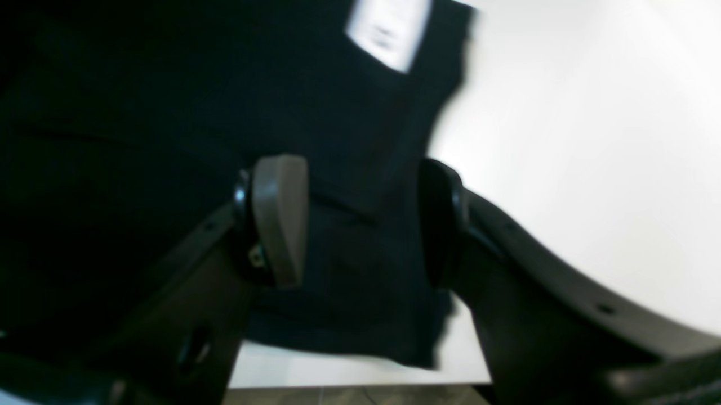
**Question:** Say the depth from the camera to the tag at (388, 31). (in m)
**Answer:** Around 0.193 m.

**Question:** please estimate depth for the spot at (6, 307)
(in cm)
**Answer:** Somewhere near 14.1 cm.

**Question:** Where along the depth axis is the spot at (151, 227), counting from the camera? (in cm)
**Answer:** I'd estimate 15.9 cm.

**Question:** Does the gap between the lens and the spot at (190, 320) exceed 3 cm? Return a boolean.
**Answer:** True

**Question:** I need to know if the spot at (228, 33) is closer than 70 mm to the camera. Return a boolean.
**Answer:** False

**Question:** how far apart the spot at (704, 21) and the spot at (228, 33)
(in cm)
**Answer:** I'd say 45.3 cm.

